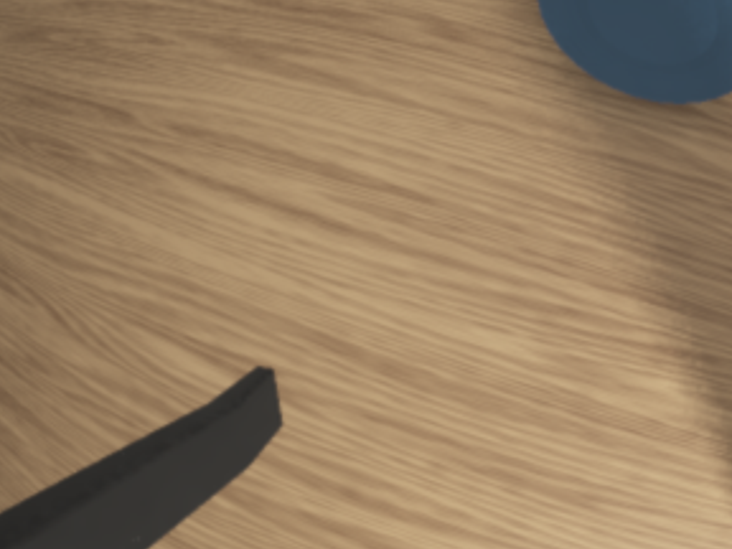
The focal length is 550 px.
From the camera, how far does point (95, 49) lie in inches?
18.81

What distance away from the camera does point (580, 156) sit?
33.5 cm

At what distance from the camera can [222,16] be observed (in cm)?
43.6

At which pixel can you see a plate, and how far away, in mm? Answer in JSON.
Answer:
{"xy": [654, 8], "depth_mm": 332}

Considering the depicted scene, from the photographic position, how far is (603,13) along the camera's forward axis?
342 mm

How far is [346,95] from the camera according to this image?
1.274 ft

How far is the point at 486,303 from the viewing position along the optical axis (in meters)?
0.339

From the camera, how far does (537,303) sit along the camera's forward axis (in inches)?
12.99
